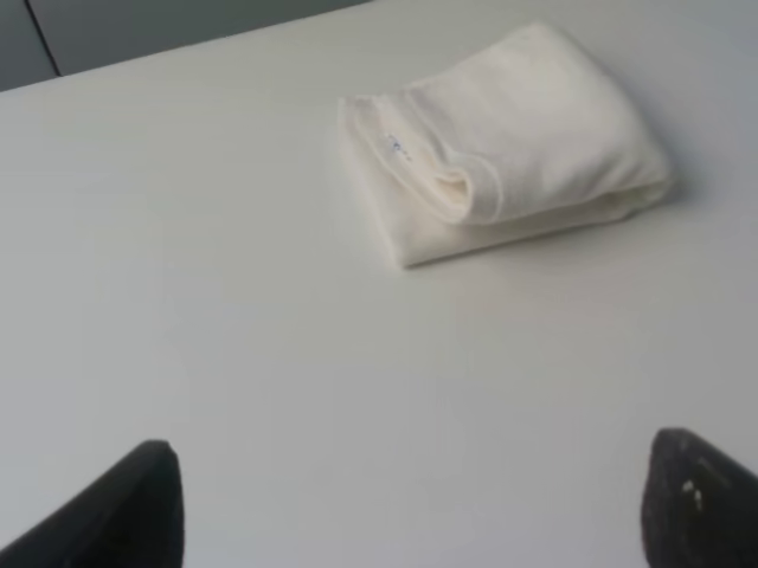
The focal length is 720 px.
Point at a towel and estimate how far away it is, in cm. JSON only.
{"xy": [503, 142], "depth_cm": 50.0}
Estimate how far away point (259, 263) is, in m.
0.48
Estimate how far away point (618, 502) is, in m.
0.38
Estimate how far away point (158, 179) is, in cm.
53.0
